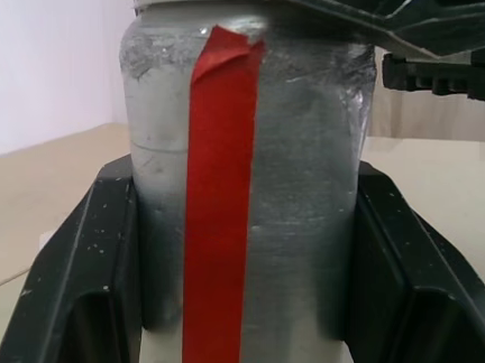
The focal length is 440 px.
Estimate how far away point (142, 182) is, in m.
0.07
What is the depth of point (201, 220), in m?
0.06
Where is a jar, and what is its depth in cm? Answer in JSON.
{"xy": [244, 207], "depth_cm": 6.4}
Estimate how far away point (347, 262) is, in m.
0.07
